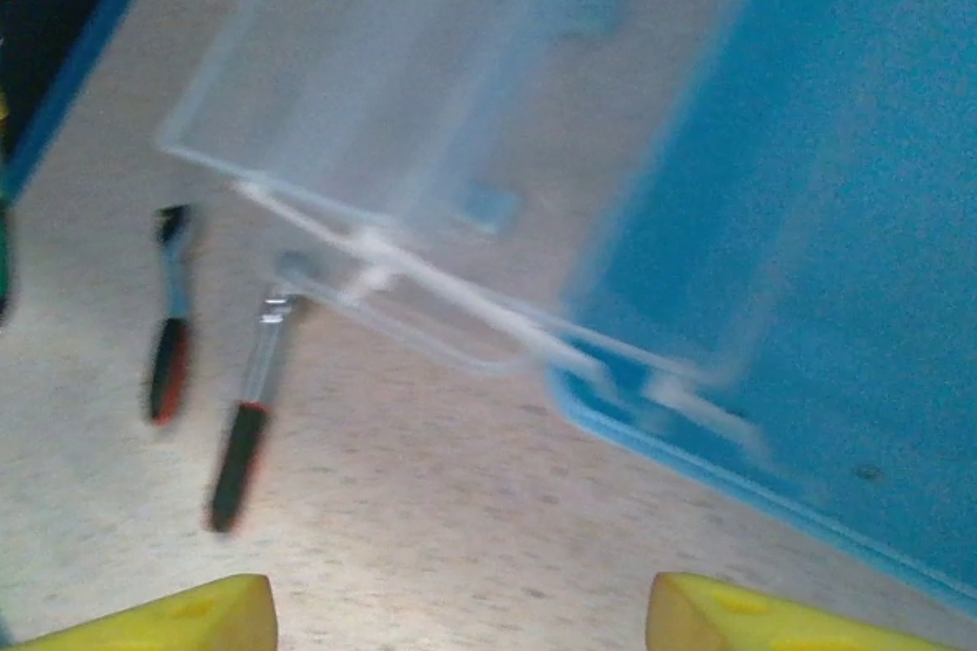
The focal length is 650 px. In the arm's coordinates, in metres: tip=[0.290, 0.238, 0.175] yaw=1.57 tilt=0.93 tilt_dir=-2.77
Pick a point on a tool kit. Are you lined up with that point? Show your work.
Tool kit: pixel (845, 212)
Going straight down, the gripper lands at: (658, 618)
Gap right in the picture ≈ 0.087 m
Gap up in the picture ≈ 0.140 m
Picture right, in the arm's axes = (cos(yaw), sin(yaw)) = (cos(1.57), sin(1.57)) = (0.001, 1.000)
Picture up, in the arm's axes = (-sin(yaw), cos(yaw)) = (-1.000, 0.001)
Move = gap right × picture right + gap up × picture up = 0.087 × (0.001, 1.000) + 0.140 × (-1.000, 0.001) = (-0.140, 0.087) m
Goal = tip + move = (0.290, 0.238) + (-0.140, 0.087) = (0.150, 0.325) m
Length of the move = √((-0.140)² + 0.087²) = 0.165 m
Lined up (within 0.02 m)? 0.165 ≥ 0.02, so no
